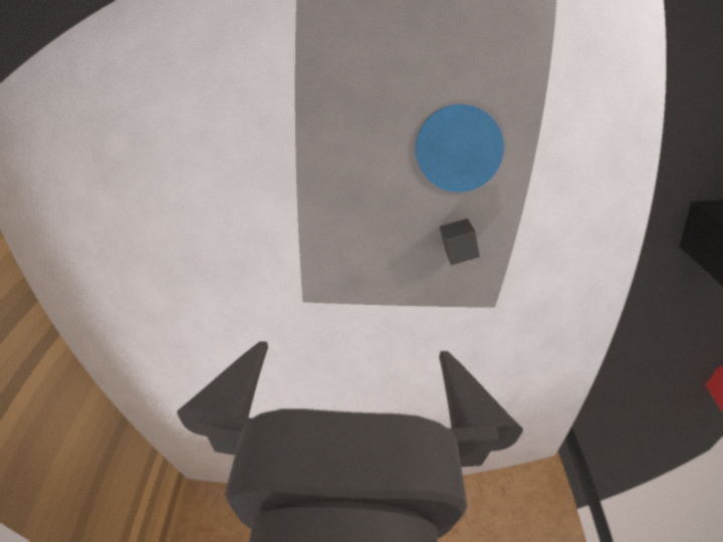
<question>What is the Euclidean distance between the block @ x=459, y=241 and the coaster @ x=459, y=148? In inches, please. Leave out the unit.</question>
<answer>3.9</answer>
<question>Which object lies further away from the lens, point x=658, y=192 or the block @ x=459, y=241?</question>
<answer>point x=658, y=192</answer>
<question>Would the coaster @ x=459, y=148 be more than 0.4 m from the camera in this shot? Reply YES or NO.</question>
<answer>NO</answer>
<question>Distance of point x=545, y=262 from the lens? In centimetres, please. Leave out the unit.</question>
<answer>42.3</answer>
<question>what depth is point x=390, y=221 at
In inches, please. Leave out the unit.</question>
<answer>15.5</answer>
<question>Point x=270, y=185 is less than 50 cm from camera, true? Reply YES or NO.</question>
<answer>YES</answer>
